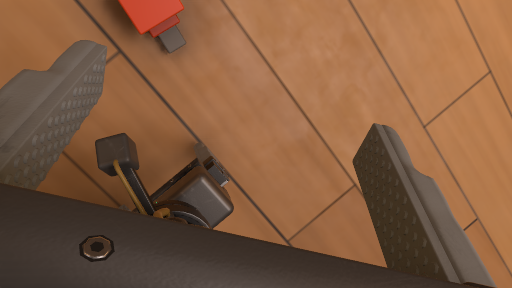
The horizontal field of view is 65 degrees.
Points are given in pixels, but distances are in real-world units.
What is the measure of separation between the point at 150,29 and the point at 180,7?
0.117 feet

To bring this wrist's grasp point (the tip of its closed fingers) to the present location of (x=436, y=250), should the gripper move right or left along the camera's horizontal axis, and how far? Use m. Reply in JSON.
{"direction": "right", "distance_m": 0.052}

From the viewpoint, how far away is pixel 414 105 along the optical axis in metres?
0.527

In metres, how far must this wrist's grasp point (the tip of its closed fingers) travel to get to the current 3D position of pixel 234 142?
0.327

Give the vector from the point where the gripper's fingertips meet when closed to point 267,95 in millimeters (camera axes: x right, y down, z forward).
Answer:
(19, -44, 321)

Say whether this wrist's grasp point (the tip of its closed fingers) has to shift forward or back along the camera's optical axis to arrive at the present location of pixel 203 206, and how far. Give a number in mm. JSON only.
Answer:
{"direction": "forward", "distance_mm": 183}

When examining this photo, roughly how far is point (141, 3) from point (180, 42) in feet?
0.194

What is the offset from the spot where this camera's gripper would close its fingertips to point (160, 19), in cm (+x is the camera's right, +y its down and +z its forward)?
(-8.6, -10.5, 22.9)

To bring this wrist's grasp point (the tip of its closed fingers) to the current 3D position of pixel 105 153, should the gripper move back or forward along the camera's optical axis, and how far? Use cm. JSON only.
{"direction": "forward", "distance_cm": 13.2}

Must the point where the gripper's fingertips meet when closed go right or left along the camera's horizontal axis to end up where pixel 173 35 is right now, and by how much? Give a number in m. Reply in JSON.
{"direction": "left", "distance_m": 0.080}

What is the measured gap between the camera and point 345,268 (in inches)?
2.72

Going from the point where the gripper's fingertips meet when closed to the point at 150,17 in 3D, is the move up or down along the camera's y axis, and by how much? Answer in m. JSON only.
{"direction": "up", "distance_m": 0.106}

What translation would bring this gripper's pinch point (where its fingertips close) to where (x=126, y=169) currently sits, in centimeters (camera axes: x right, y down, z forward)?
(-9.0, 3.2, 14.1)

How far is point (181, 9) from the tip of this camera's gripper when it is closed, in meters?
0.267

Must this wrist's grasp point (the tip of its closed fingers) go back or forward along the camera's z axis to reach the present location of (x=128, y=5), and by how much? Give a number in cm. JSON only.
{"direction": "forward", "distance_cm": 21.9}

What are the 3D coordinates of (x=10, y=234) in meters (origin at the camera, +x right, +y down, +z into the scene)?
(-0.034, 0.012, 0.055)

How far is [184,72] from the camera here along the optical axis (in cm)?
44.3

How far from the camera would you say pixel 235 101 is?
46.5 centimetres

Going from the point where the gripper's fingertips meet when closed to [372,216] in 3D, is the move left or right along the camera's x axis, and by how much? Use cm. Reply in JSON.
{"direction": "right", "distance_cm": 4.6}

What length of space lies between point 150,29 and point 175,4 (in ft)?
0.111
